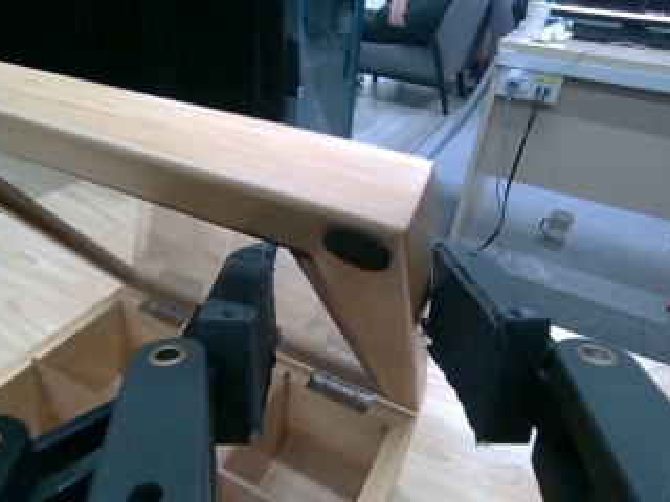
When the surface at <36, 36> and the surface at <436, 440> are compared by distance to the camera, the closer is the surface at <436, 440>.
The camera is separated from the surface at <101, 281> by 44.9 centimetres.
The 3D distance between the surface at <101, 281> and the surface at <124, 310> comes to 14.8 centimetres.
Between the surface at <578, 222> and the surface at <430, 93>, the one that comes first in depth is the surface at <578, 222>.
